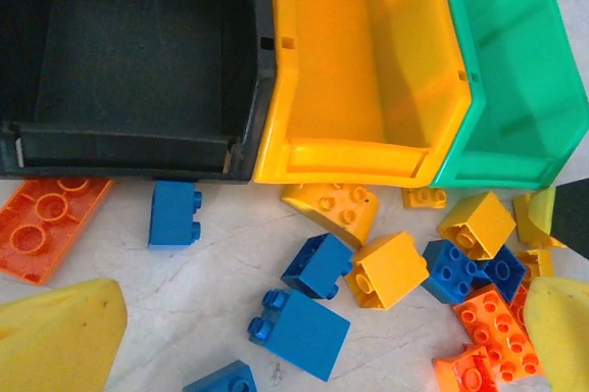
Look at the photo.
finger-to-black bin at pixel [133, 24] gap - 22.3 cm.
